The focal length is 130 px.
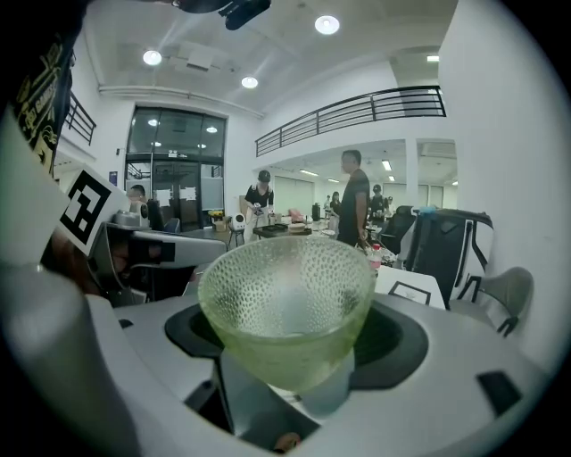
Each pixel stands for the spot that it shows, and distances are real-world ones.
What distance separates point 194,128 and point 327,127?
194.50 inches

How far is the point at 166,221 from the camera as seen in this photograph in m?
3.96

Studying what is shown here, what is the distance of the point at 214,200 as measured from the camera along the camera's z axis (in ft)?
16.77

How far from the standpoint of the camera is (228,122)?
447.8 cm

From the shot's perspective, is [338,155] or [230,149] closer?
[338,155]

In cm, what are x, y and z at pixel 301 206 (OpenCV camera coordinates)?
(71.5, -125.2, 804.1)

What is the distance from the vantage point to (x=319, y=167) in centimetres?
509.5

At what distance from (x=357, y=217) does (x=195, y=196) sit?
5534 mm

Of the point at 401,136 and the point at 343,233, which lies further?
the point at 401,136

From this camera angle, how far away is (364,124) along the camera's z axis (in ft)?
7.46

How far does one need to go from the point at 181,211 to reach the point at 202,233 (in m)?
1.21

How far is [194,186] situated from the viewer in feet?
14.63

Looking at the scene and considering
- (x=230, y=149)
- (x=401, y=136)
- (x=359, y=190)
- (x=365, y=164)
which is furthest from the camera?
(x=230, y=149)

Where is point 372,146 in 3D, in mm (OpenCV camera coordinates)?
(1868, -1812, 2498)

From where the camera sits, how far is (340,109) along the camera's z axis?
103.91 inches

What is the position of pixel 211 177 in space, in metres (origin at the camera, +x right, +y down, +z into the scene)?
(-3.152, -2.030, 4.840)

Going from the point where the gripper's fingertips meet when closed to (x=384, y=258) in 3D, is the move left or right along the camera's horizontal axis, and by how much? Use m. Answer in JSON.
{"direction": "right", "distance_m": 1.056}

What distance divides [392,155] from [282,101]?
171.31 inches

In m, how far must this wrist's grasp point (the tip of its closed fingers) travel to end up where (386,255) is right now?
1.69

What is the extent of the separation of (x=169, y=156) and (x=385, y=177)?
28.550ft

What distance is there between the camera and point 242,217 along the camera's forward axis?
119.79 inches

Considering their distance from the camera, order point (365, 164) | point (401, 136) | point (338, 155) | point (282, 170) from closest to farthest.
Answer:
point (401, 136) → point (338, 155) → point (365, 164) → point (282, 170)

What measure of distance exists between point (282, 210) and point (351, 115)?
5409 mm

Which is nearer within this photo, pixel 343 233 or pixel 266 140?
pixel 343 233

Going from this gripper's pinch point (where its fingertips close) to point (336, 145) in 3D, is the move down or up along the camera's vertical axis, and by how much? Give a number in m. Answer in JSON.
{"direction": "up", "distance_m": 2.004}

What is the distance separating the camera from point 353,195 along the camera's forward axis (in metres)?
1.23

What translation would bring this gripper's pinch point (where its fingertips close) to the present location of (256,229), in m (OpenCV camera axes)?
(-0.450, -0.020, 1.756)
